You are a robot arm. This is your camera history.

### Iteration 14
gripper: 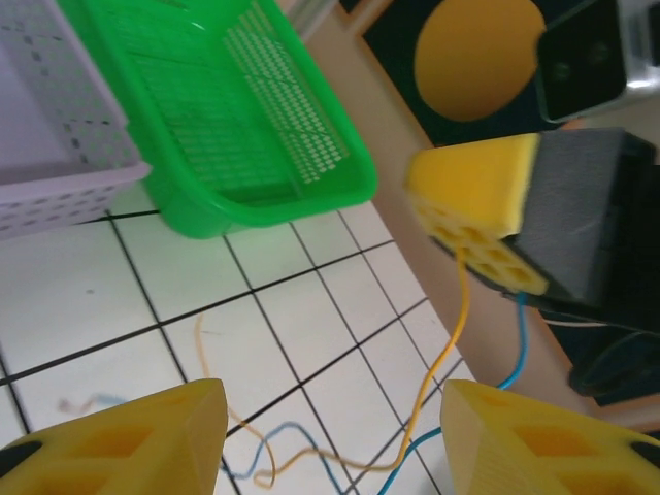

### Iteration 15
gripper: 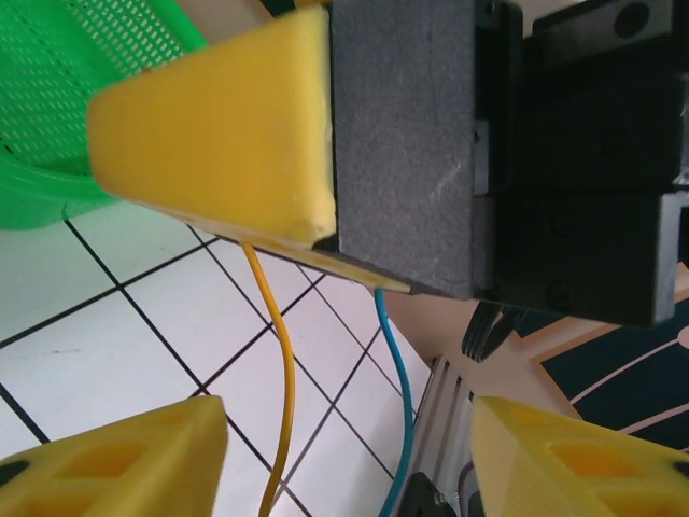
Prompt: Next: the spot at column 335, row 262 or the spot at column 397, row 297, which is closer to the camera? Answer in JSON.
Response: {"answer": "spot at column 335, row 262"}

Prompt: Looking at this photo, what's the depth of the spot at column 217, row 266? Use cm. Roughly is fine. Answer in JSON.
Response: {"answer_cm": 41}

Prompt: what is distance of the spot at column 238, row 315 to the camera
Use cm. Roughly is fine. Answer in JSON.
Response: {"answer_cm": 39}

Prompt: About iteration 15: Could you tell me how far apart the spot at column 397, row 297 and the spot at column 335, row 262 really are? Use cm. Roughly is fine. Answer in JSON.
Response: {"answer_cm": 56}

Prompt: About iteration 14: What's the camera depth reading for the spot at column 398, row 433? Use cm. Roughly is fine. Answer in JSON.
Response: {"answer_cm": 44}

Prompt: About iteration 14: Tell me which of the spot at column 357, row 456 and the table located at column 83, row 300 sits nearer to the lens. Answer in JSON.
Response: {"answer": "table located at column 83, row 300"}

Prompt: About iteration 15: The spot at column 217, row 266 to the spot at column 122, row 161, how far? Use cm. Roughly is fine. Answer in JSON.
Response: {"answer_cm": 35}

